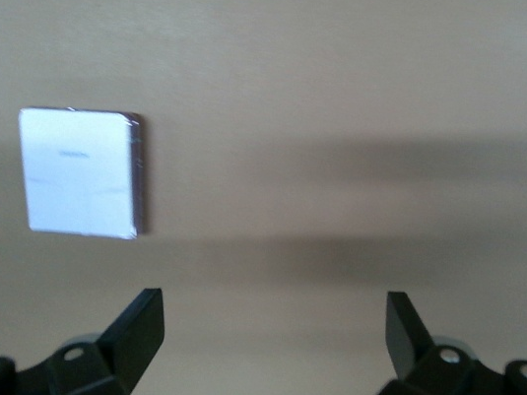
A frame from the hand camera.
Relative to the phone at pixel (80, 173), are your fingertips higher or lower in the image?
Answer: Lower.
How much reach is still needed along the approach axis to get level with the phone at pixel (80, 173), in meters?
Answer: 0.097m.
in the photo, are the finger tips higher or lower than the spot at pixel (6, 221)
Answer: Lower.
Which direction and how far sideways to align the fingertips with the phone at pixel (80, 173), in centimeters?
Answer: Left by 13.9cm.
